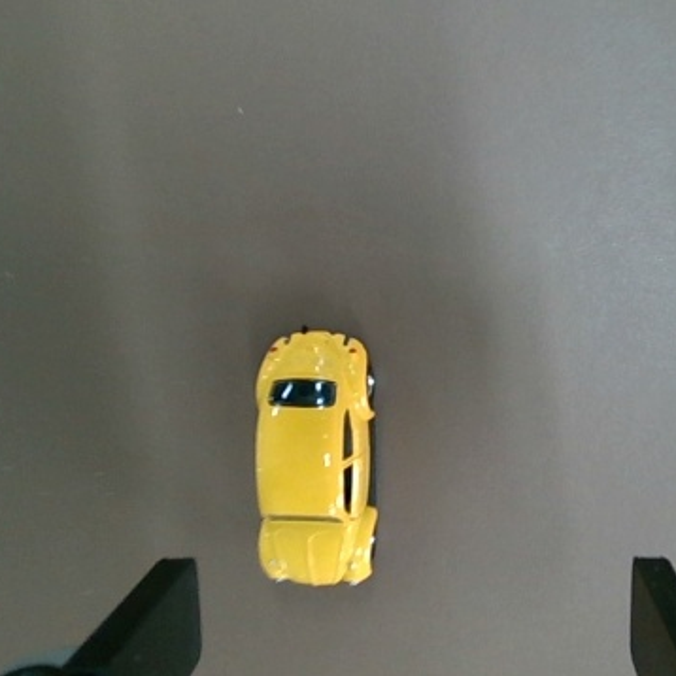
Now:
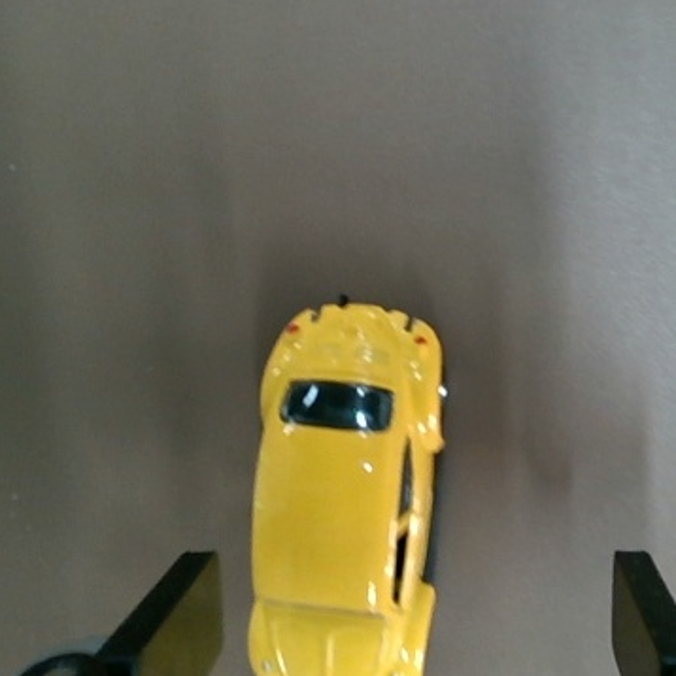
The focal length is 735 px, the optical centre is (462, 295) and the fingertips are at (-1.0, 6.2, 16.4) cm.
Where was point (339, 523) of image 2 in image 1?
[307, 465]
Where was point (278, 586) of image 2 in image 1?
[276, 507]
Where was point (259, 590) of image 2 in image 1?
[264, 513]
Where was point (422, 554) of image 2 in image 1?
[364, 482]
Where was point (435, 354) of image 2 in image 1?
[363, 358]
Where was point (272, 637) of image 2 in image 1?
[274, 543]
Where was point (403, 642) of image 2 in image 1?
[355, 541]
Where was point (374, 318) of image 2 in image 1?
[324, 339]
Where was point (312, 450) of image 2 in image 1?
[289, 421]
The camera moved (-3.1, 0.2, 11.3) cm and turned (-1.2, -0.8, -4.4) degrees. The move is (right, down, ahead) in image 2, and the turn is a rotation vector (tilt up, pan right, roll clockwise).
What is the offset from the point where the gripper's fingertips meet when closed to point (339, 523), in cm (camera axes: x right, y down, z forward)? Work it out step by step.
Match in image 1: (307, 465)
Lens distortion: small
Without the rotation = (307, 465) rotated by (1.2, 0.8, 4.4) degrees = (306, 437)
Parallax in y = 437 - 523 = -86 px
Pixels from centre = 437 - 295 = 142 px
Depth = (focal length * move down - pixels from centre * move ahead) / parallax = (735 * 0.2 - 142 * 11.3) / (-86) = (147 - 1604.6) / (-86) = -1457.6 / (-86) = 16.9 cm
Right of the camera = (x - centre x) * depth / focal length = (339 - 462) * 16.9 / 735 = -2.8 cm
Down from the camera = (y - centre y) * depth / focal length = (523 - 295) * 16.9 / 735 = 5.2 cm
From the fingertips = (right, down, depth) - fingertips = (-2.8, 5.2, 16.9) - (-1.0, 6.2, 16.4) = (-1.8, -1.0, 0.5) cm
Between the fingers? maybe
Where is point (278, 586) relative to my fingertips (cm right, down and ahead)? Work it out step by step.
Match in image 1: (276, 507)
Lens distortion: small
Without the rotation = (276, 507) rotated by (1.2, 0.8, 4.4) degrees = (273, 475)
Parallax in y = 475 - 586 = -111 px
Pixels from centre = 475 - 295 = 180 px
Depth = (focal length * move down - pixels from centre * move ahead) / parallax = (735 * 0.2 - 180 * 11.3) / (-111) = (147 - 2034) / (-111) = -1887 / (-111) = 17.0 cm
Right of the camera = (x - centre x) * depth / focal length = (278 - 462) * 17.0 / 735 = -4.3 cm
Down from the camera = (y - centre y) * depth / focal length = (586 - 295) * 17.0 / 735 = 6.7 cm
From the fingertips = (right, down, depth) - fingertips = (-4.3, 6.7, 17.0) - (-1.0, 6.2, 16.4) = (-3.3, 0.5, 0.6) cm
Between the fingers? maybe
